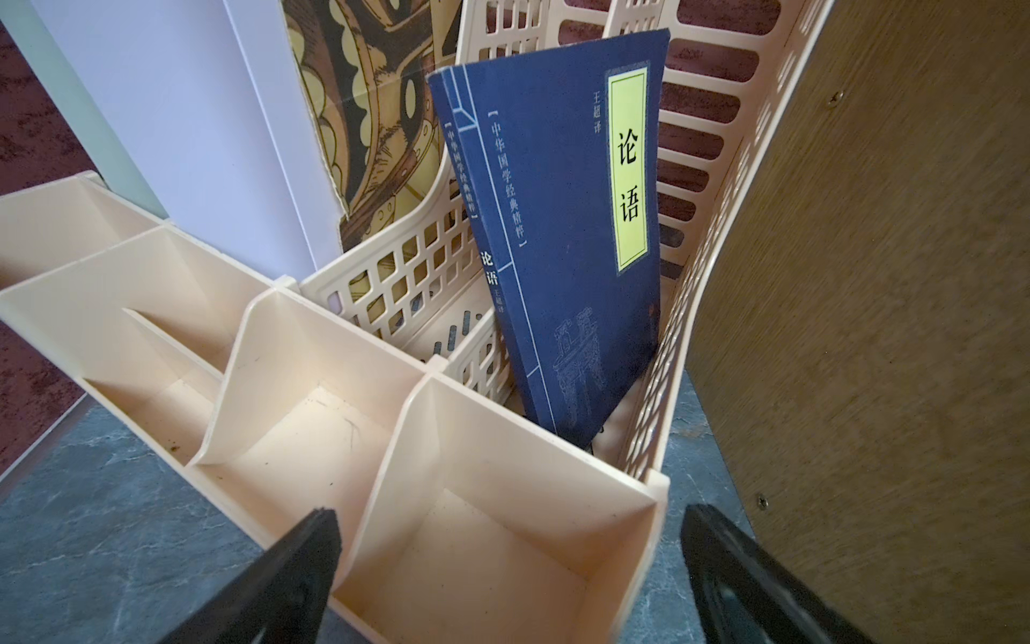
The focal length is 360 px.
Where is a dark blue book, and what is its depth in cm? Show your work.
Location: (573, 223)
Edges: (547, 49), (613, 408)
Apparent span = √((613 - 547)² + (408 - 49)²) = 365 px
True span ≈ 18.2 cm
Distance = focal length × true span / apparent span = 360 × 18.2 / 365 = 18.0 cm
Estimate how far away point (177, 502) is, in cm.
17.9
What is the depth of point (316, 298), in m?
0.172
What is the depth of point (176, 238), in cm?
17.3
